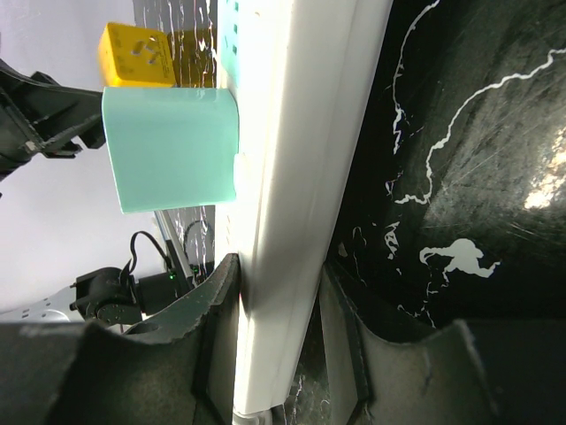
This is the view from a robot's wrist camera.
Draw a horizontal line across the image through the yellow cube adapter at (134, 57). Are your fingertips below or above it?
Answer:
below
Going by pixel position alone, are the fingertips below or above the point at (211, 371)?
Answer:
above
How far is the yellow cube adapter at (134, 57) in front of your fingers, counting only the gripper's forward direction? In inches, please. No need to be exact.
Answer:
10 inches
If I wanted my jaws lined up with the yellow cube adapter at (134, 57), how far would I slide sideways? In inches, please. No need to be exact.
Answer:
6 inches to the left
